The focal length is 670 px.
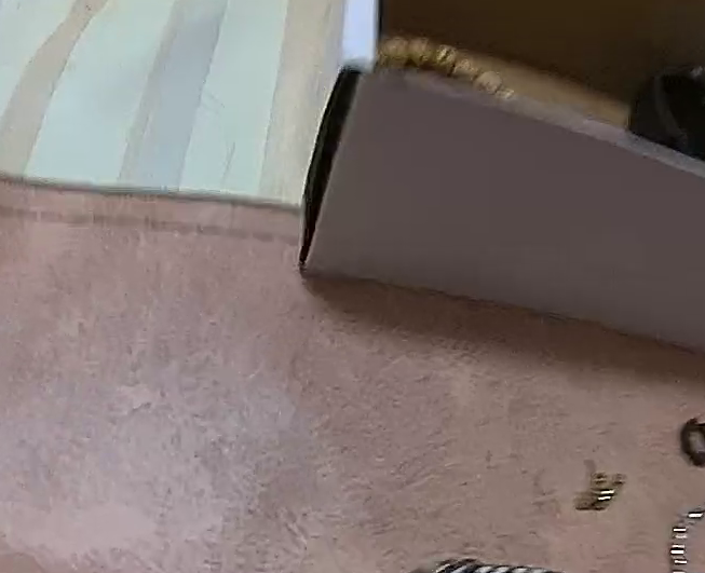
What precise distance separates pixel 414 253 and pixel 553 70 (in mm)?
127

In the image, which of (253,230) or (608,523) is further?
(253,230)

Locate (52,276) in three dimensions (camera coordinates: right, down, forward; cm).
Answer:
(-7.4, -0.5, 15.3)

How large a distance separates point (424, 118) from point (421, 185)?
0.019m

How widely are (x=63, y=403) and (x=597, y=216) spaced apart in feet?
0.412

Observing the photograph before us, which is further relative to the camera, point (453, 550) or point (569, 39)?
point (569, 39)

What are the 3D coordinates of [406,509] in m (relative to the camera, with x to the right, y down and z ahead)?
(0.012, 0.050, 0.142)

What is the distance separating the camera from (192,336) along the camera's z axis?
15.3 cm

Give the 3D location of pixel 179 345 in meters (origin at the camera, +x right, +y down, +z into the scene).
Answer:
(-0.040, 0.013, 0.151)

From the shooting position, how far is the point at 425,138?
0.409 feet

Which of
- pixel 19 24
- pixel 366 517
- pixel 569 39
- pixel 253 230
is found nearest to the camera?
pixel 366 517

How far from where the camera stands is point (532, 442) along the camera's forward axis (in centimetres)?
15.8

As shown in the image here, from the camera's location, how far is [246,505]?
5.30 inches

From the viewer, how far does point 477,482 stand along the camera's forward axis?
14.9cm

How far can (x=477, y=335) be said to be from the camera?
6.71 inches

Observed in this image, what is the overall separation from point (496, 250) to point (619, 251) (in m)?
0.030

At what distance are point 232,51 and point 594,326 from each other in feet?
0.464

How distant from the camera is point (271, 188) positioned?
7.13 inches

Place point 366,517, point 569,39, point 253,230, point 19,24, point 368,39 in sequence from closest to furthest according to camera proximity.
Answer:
point 368,39, point 366,517, point 253,230, point 19,24, point 569,39

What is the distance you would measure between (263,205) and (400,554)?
9.7 cm

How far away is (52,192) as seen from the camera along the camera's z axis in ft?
0.546

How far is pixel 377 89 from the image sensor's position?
0.376 feet
